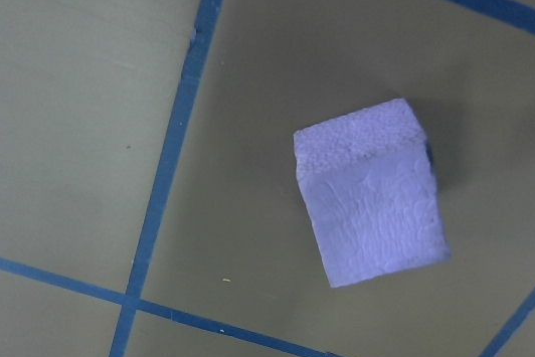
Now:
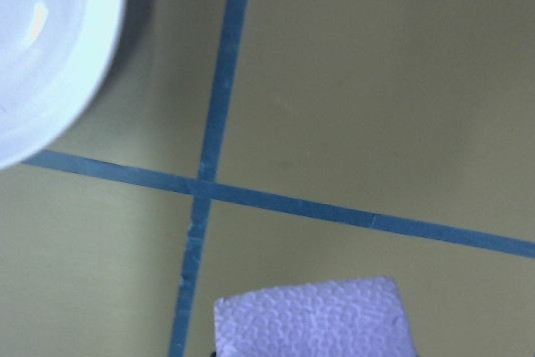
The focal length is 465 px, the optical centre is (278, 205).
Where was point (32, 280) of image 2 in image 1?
[16, 2]
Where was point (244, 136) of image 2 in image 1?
out of view
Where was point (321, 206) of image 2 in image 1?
out of view
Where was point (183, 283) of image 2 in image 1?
[195, 37]
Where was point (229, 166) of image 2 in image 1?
out of view
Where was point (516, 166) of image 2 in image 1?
out of view
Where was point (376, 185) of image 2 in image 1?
out of view
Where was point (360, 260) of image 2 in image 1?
[416, 42]
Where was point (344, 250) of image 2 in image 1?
[399, 23]
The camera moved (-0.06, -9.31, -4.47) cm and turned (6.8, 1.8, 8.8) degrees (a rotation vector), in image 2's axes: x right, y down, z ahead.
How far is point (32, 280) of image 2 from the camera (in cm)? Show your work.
Same point in image 1: (16, 2)
Lens distortion: small
Corrected for the turn = (16, 2) rotated by (-6.8, -1.8, -8.8) degrees = (-16, 103)
Shift in y = 103 − 280 = -177 px
Pixels from centre = 103 − 205 = -102 px
Depth = (focal length × move down − pixels from centre × move ahead) / shift = (465 × (-9.31) − (-102) × (-4.47)) / (-177) = (-4329.15 − 455.94) / (-177) = -4785.09 / (-177) = 27.0 cm
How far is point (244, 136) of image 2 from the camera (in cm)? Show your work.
Same point in image 1: out of view, so can't triangulate
Depth ≈ 24.4 cm
